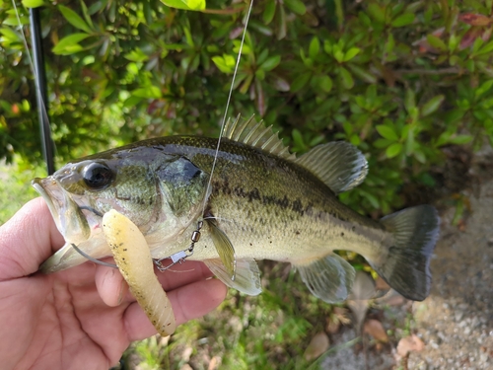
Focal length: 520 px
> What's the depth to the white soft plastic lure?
roughly 0.300 m
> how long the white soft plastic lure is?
roughly 0.080 m
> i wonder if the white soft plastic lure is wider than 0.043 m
nope
